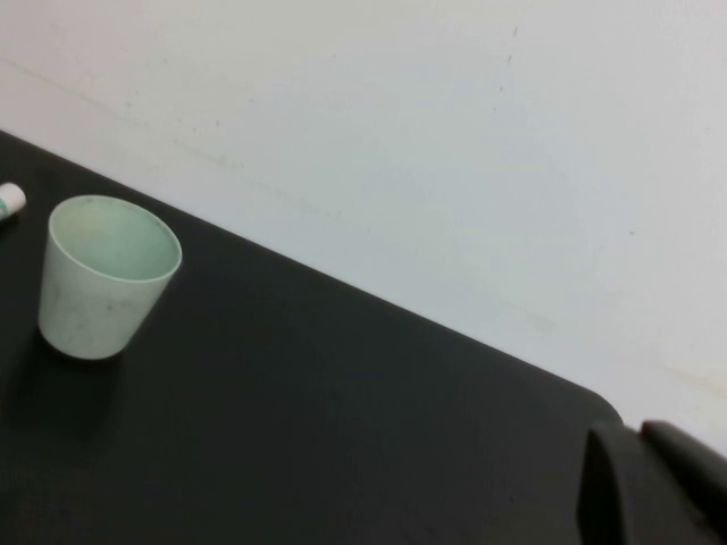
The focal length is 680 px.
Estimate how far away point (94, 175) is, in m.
0.609
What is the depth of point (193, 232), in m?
0.611
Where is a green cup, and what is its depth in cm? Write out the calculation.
Position in the image: (111, 254)
Edge pixels: (101, 358), (120, 200)
Apparent span = sqrt((120 - 101)^2 + (358 - 200)^2) = 159 px
True span: about 10.4 cm
Depth = focal length * true span / apparent span = 680 * 10.4 / 159 = 44.5 cm
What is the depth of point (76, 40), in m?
0.552
